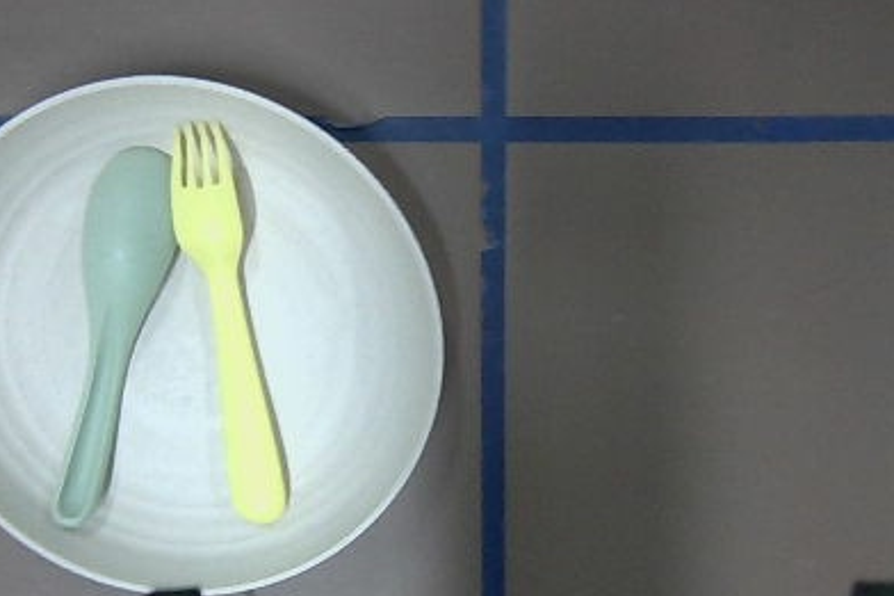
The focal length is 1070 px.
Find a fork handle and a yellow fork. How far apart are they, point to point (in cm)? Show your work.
Fork handle: pixel (254, 448), depth ≈ 42.3 cm
Yellow fork: pixel (204, 170), depth ≈ 39.5 cm
Offset across the image ≈ 10.6 cm
Depth offset = 42.3 - 39.5 = 2.8 cm
Distance = √(offset across the image² + depth offset²) = √(10.6² + 2.8²) = 11.0 cm
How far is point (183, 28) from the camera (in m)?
0.40
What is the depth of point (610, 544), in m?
0.45
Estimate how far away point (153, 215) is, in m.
0.40
